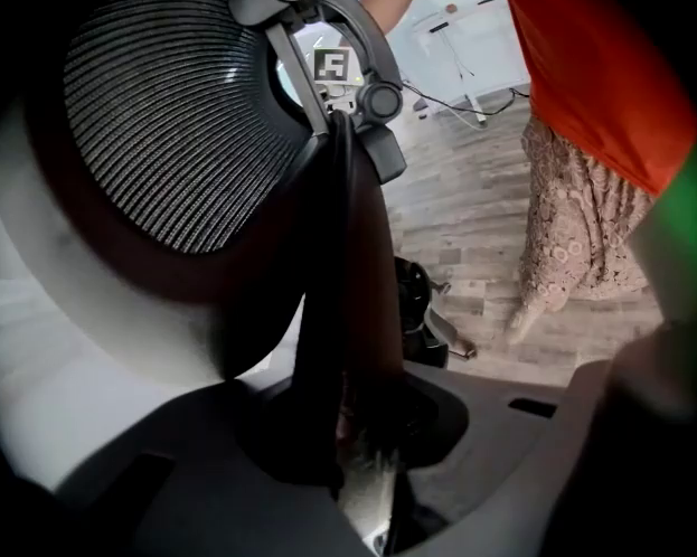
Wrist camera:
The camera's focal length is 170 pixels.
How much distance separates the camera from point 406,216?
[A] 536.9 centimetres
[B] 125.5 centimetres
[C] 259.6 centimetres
[B]

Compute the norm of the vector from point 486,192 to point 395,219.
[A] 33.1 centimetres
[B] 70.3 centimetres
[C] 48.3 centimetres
[B]

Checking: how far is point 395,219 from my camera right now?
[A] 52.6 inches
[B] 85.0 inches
[A]

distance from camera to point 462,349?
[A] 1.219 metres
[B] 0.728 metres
[B]

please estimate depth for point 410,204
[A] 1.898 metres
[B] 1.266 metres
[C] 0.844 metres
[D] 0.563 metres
[B]

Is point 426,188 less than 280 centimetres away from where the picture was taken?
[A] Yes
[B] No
[A]

